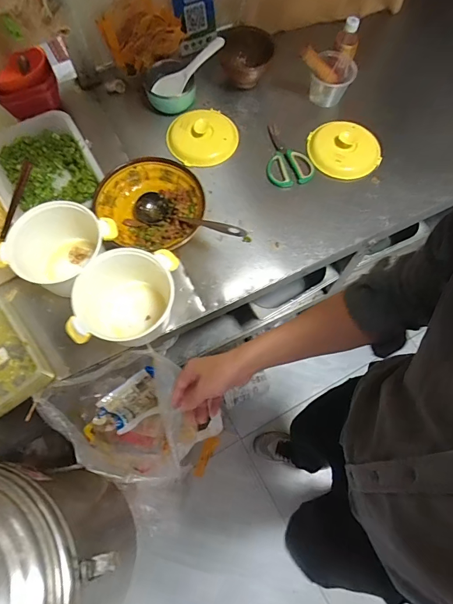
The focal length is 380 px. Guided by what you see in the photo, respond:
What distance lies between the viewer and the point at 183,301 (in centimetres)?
78.4

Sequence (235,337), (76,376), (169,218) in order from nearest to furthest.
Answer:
(76,376) → (169,218) → (235,337)

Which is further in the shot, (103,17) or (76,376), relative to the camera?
(103,17)

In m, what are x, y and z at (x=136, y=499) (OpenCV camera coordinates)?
(-0.288, 0.633, 1.203)

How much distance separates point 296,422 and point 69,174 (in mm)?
846

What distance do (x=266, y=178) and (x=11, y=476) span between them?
0.79m

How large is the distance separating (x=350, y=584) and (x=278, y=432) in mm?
711

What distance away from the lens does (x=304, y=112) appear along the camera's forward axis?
0.95 meters

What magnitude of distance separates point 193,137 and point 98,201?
0.28m

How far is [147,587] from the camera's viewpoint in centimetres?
123.1

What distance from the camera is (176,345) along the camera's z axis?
1090 mm

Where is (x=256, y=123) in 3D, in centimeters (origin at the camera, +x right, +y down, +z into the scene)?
(7.9, -47.0, 98.7)

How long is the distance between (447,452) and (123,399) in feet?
2.44

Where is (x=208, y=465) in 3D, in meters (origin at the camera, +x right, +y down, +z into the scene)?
(-0.063, 0.578, 1.328)

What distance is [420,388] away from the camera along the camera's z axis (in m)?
0.36

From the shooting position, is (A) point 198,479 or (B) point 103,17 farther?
(A) point 198,479

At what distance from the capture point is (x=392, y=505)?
36.7 centimetres

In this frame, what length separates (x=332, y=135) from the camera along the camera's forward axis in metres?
0.92

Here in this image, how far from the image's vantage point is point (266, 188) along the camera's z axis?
892 mm

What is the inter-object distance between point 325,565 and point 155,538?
2.524 feet

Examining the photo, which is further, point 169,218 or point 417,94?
point 417,94

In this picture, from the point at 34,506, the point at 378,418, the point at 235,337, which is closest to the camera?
the point at 378,418

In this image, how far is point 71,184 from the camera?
861 mm
